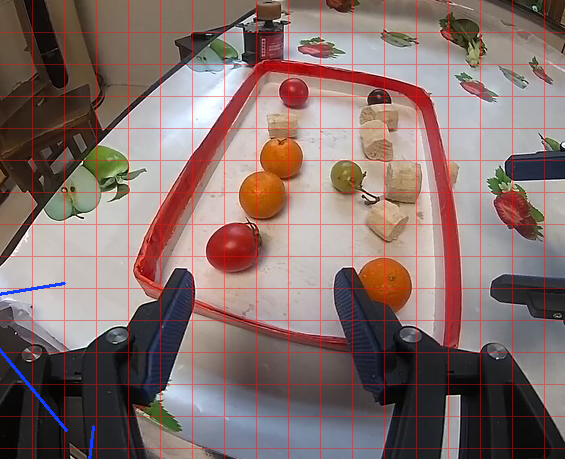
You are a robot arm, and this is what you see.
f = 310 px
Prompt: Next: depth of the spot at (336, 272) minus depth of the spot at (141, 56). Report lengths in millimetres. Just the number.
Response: -1337

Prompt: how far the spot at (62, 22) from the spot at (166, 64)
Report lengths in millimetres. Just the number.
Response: 734

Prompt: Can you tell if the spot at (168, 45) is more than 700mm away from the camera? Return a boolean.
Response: True

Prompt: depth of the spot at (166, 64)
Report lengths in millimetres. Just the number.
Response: 1579

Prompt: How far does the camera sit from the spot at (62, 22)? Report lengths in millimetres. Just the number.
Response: 1123

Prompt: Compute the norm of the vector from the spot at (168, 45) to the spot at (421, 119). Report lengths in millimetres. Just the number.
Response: 1680

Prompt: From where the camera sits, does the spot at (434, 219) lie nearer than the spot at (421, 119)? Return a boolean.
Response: True

